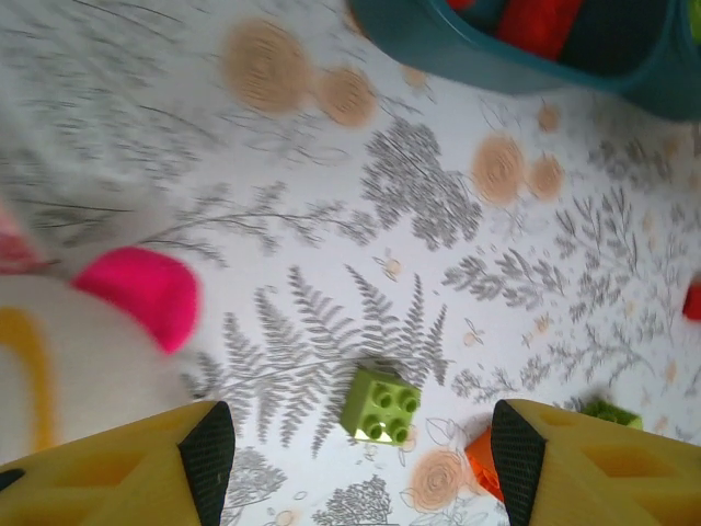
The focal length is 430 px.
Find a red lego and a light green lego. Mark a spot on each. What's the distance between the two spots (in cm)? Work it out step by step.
Red lego: at (537, 26), depth ≈ 22.8 cm
Light green lego: at (380, 406), depth ≈ 21.1 cm
Difference in the image plane ≈ 21.6 cm
Depth difference = 22.8 - 21.1 = 1.7 cm
Distance = sqrt(difference in the image plane^2 + depth difference^2) = sqrt(21.6^2 + 1.7^2) = 21.7 cm
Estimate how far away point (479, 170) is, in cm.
25.2
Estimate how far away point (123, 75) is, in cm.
16.8
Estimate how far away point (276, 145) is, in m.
0.198
